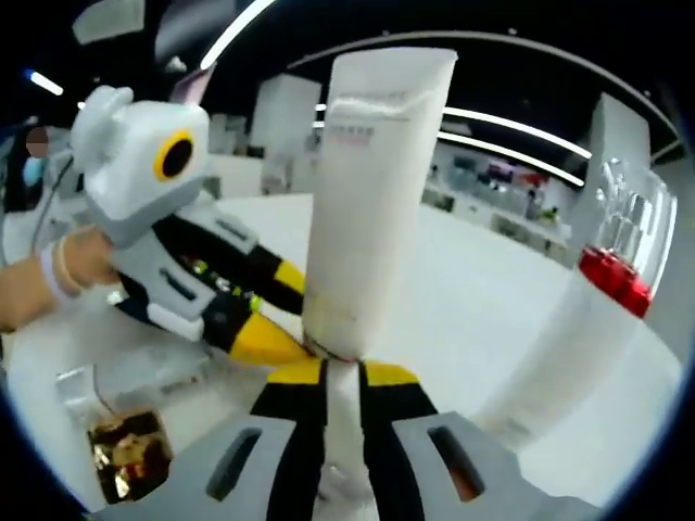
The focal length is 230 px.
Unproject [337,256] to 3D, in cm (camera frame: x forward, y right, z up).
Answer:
(9.5, -0.3, 0.1)

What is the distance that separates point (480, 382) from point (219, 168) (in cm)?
209.1

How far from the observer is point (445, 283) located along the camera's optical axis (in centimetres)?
30.1

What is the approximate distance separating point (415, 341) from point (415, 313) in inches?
1.74

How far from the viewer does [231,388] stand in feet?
0.393

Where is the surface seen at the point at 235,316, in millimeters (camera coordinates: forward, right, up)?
(105, -55, -29)

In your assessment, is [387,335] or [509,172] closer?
[387,335]

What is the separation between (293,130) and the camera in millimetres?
3921

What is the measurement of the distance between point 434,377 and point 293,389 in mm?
123

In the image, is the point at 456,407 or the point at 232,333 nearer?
the point at 232,333

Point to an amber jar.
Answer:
(125,456)

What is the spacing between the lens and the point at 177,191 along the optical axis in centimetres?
10.3

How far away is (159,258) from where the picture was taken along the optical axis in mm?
96

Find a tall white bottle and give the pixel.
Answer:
[565,358]

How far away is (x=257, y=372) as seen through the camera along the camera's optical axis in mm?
136

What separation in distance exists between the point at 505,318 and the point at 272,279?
0.914 ft

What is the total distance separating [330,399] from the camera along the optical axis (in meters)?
0.129

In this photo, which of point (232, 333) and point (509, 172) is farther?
point (509, 172)

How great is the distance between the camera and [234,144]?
3.992 meters
